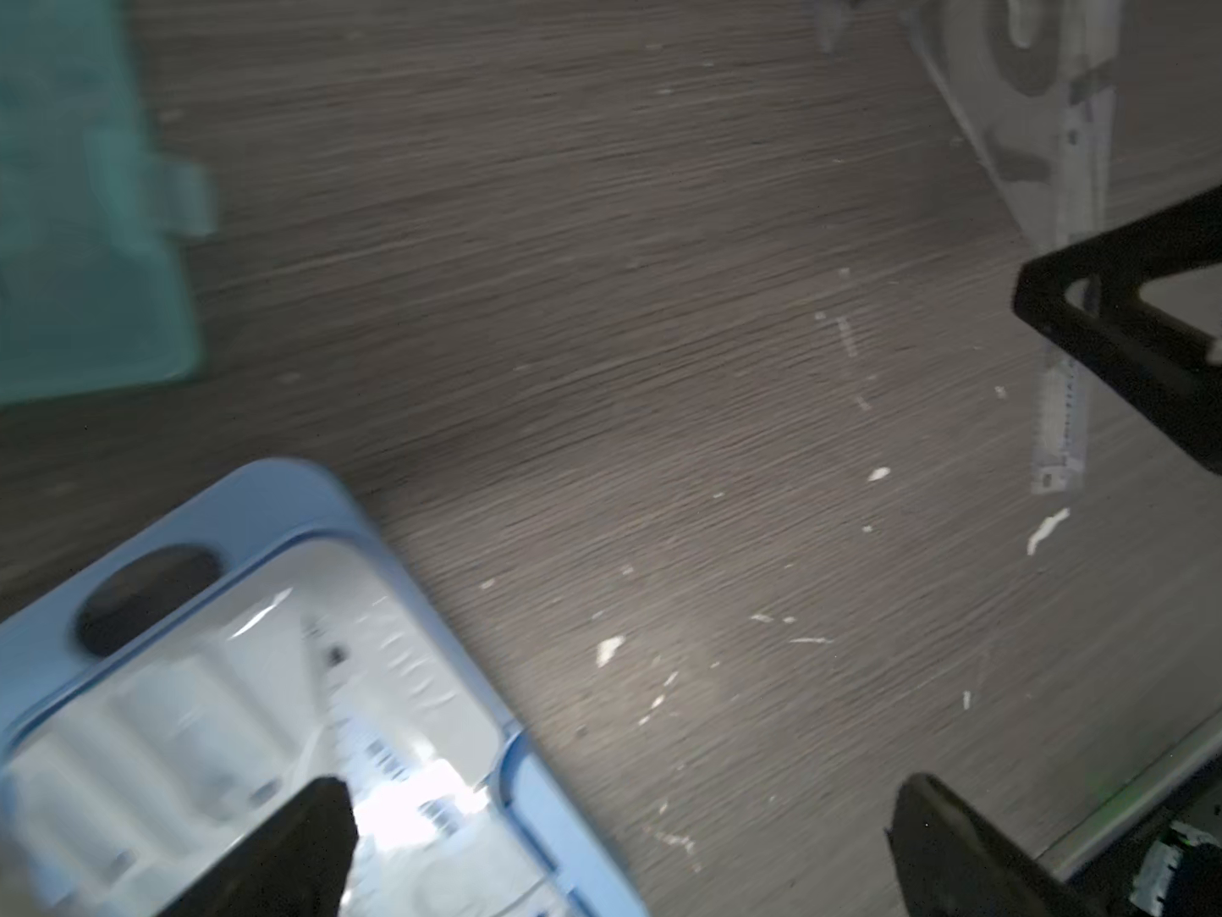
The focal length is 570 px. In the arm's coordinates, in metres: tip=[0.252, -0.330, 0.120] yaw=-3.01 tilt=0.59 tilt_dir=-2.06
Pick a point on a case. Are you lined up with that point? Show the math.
Case: pixel (303, 494)
Where the gripper would land: (494, 653)
Gap right in the image ~ -0.055 m
Gap up in the image ~ 0.051 m
Image right, in the arm's axes = (cos(yaw), sin(yaw)) = (cos(-3.01), sin(-3.01)) = (-0.991, -0.131)
Image up, in the arm's axes = (-sin(yaw), cos(yaw)) = (0.131, -0.991)
Move = gap right * image right + gap up * image up = -0.055 * (-0.991, -0.131) + 0.051 * (0.131, -0.991) = (0.061, -0.043) m
Target = tip + move = (0.252, -0.330) + (0.061, -0.043) = (0.313, -0.373) m
Distance to move = sqrt(0.061**2 + (-0.043)**2) = 0.075 m
Lined up (within 0.02 m)? 0.075 >= 0.02, so no
